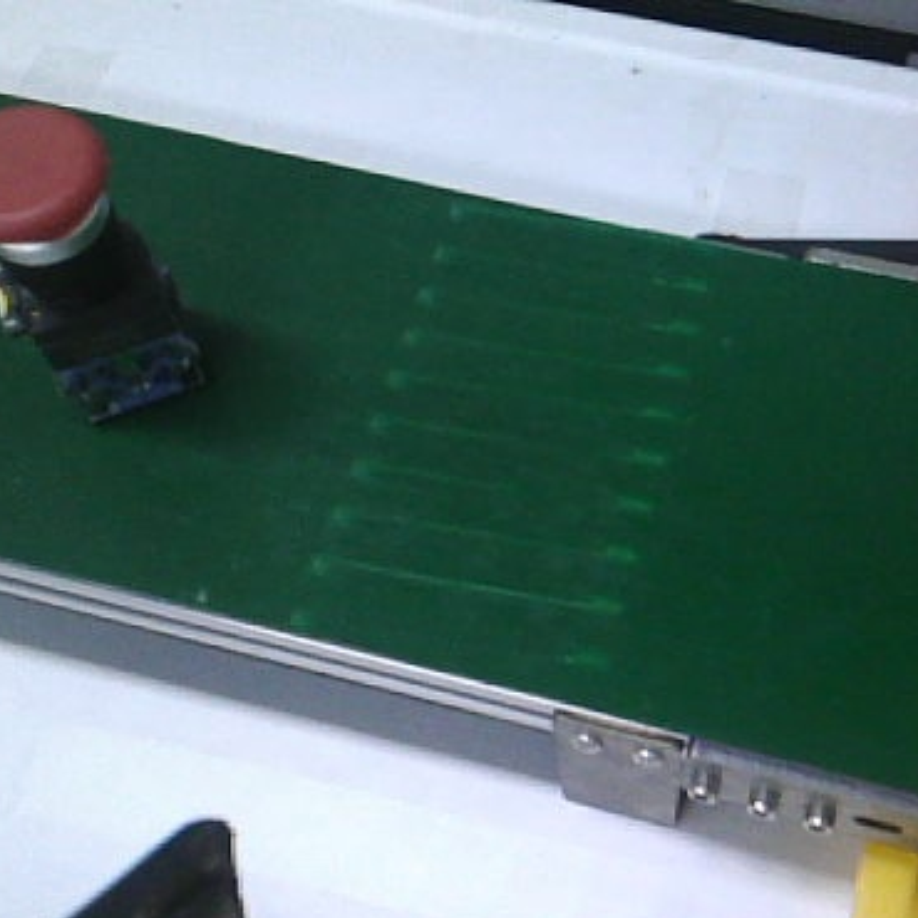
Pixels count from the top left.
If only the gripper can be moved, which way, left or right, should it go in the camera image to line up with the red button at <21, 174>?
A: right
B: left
B
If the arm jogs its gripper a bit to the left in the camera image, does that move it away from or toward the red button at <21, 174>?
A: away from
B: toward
B
